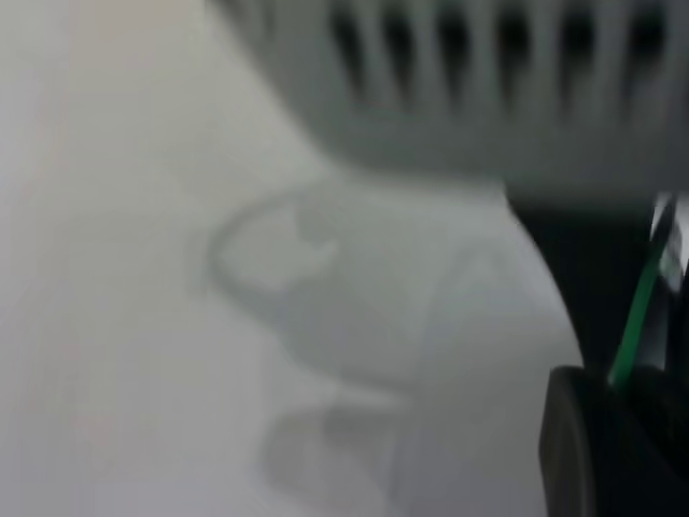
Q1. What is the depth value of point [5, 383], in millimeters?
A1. 243mm

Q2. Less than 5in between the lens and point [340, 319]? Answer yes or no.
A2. no

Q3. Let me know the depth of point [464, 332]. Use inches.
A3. 9.6in

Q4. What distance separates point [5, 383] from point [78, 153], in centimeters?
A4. 9.4cm

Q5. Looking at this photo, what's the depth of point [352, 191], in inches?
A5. 10.2in

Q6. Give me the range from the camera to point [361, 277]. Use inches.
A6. 9.9in

